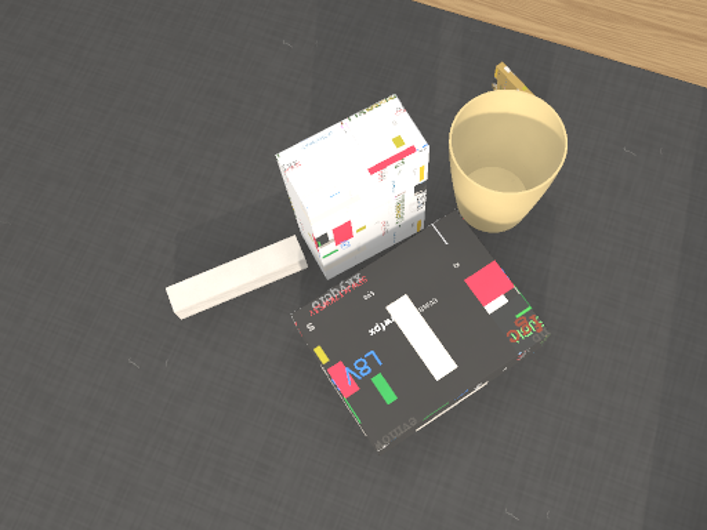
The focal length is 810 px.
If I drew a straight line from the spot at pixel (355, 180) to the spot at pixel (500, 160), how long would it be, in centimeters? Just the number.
19.0

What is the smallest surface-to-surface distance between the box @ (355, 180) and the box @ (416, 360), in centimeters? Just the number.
1.4

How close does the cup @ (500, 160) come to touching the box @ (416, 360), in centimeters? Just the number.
0.7

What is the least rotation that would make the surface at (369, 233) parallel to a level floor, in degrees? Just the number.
90

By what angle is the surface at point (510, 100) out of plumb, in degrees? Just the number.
4

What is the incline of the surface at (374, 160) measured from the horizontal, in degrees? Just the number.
0

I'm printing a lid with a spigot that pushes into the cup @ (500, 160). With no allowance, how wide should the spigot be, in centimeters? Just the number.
7.9

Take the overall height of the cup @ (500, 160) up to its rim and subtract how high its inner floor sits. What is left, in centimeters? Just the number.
10.0

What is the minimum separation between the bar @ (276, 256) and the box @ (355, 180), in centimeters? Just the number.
0.6

